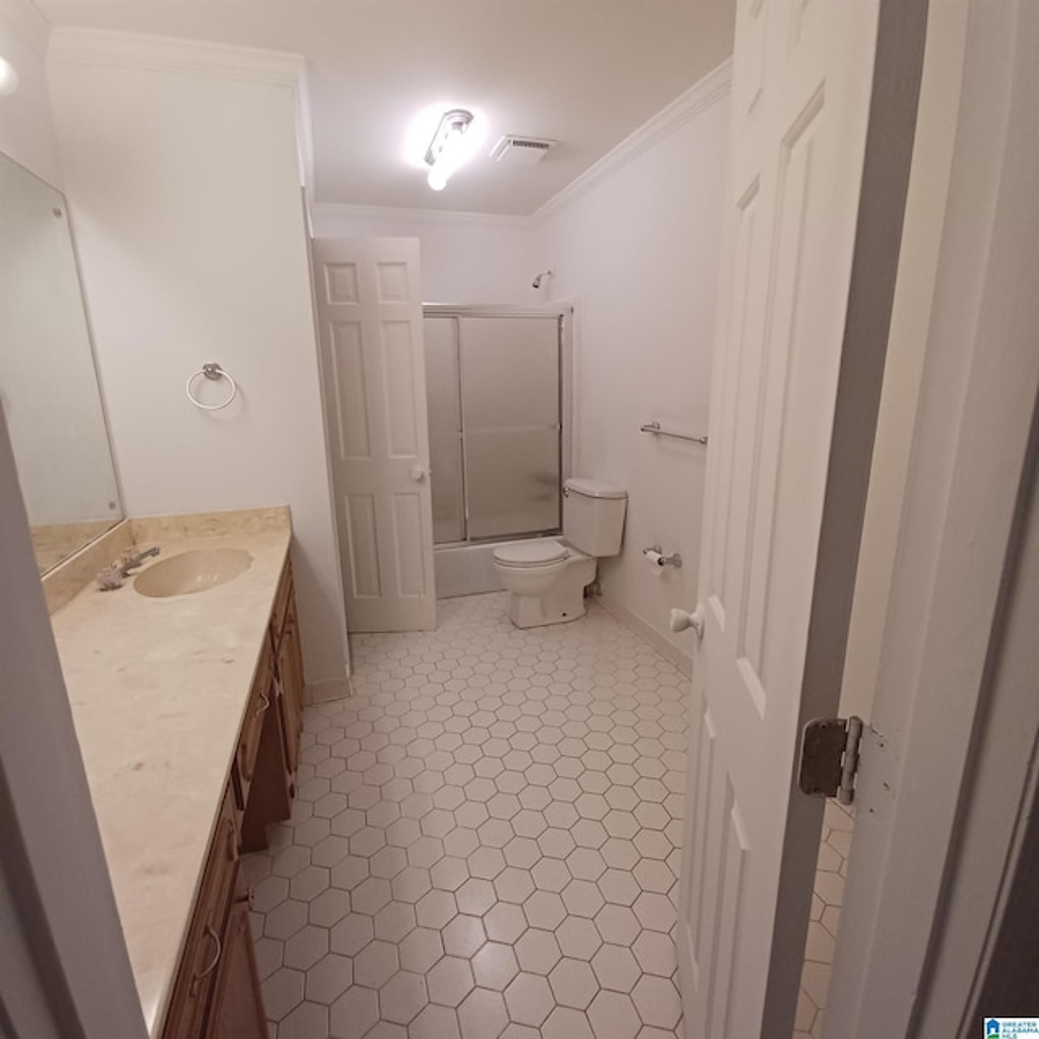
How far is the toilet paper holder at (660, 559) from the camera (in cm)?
274.8
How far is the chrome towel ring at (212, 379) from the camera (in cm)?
214.0
